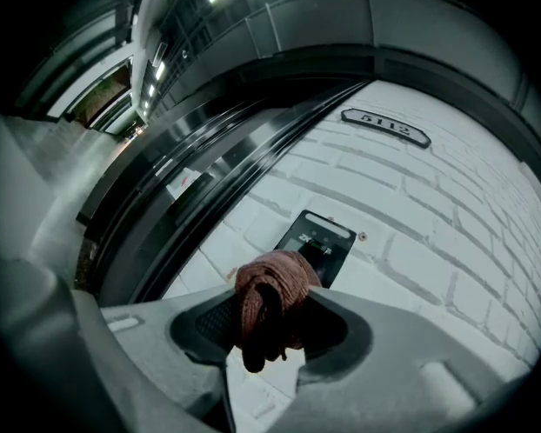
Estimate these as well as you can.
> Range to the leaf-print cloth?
No leaf-print cloth in view, so I can't say.
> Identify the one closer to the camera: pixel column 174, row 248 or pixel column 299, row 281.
That's pixel column 299, row 281.
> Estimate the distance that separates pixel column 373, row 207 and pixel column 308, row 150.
The distance is about 17.4 centimetres.
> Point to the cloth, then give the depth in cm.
column 270, row 296, 7.4 centimetres
